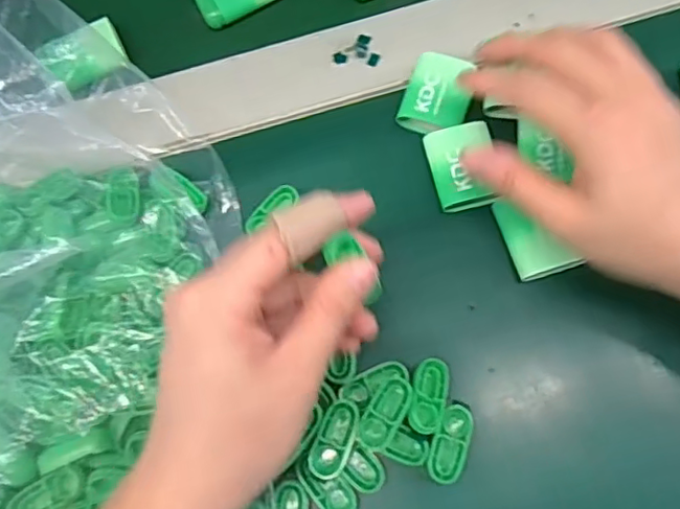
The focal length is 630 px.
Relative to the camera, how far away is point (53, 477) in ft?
0.95

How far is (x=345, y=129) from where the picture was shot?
51.0cm

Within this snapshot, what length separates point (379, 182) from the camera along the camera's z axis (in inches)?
20.69

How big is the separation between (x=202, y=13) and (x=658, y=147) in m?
0.27

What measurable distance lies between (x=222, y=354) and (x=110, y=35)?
24.3 centimetres

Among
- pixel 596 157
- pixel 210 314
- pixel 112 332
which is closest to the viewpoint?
pixel 210 314

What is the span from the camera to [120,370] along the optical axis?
0.918ft

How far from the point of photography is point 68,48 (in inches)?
12.77

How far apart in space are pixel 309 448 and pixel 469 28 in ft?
0.80

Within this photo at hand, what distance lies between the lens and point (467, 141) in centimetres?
33.0

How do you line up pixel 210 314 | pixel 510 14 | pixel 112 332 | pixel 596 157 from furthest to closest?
1. pixel 510 14
2. pixel 112 332
3. pixel 596 157
4. pixel 210 314

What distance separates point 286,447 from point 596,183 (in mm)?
159

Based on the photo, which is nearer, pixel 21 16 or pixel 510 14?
pixel 21 16

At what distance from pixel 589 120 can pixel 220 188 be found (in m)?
0.19

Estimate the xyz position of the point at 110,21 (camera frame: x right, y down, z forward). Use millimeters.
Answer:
(-139, -142, 372)

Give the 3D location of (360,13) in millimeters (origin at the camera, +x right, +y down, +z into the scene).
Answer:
(13, -151, 381)

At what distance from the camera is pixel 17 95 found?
31.5 centimetres

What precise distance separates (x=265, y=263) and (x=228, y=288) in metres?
0.02

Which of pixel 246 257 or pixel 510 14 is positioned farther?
pixel 510 14

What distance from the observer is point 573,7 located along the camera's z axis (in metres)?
0.35

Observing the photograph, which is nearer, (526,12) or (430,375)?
(430,375)

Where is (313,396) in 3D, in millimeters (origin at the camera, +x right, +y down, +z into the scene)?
(-10, 52, 238)

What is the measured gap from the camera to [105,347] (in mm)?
279
